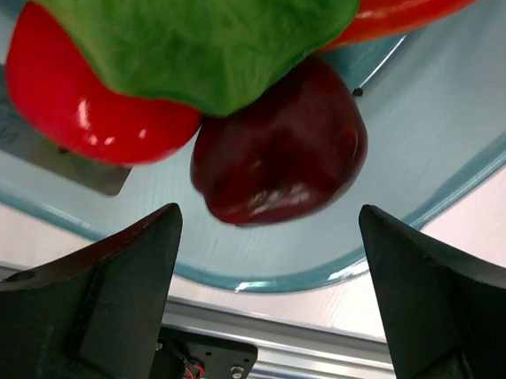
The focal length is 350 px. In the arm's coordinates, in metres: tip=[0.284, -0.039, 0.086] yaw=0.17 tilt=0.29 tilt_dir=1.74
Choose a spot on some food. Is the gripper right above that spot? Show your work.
Food: pixel (271, 163)
Spot straight below the gripper: (273, 214)
Error right in the picture ~ -0.001 m
Error up in the picture ~ 0.024 m
Picture right, in the arm's axes = (cos(yaw), sin(yaw)) = (cos(0.17), sin(0.17)) = (0.986, 0.169)
Picture up, in the arm's axes = (-sin(yaw), cos(yaw)) = (-0.169, 0.986)
Move = error right * picture right + error up * picture up = -0.001 * (0.986, 0.169) + 0.024 * (-0.169, 0.986) = (-0.005, 0.023) m
New position = tip + move = (0.284, -0.039) + (-0.005, 0.023) = (0.279, -0.016) m
Distance to move = sqrt((-0.005)**2 + 0.023**2) = 0.024 m
Lined up (within 0.02 m)? 0.024 >= 0.02, so no
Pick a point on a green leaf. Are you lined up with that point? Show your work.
Green leaf: pixel (200, 30)
Spot straight below the gripper: (273, 214)
Error right in the picture ~ -0.020 m
Error up in the picture ~ 0.078 m
Picture right, in the arm's axes = (cos(yaw), sin(yaw)) = (cos(0.17), sin(0.17)) = (0.986, 0.169)
Picture up, in the arm's axes = (-sin(yaw), cos(yaw)) = (-0.169, 0.986)
Move = error right * picture right + error up * picture up = -0.020 * (0.986, 0.169) + 0.078 * (-0.169, 0.986) = (-0.033, 0.074) m
New position = tip + move = (0.284, -0.039) + (-0.033, 0.074) = (0.251, 0.035) m
Distance to move = sqrt((-0.033)**2 + 0.074**2) = 0.081 m
Lined up (within 0.02 m)? 0.081 >= 0.02, so no
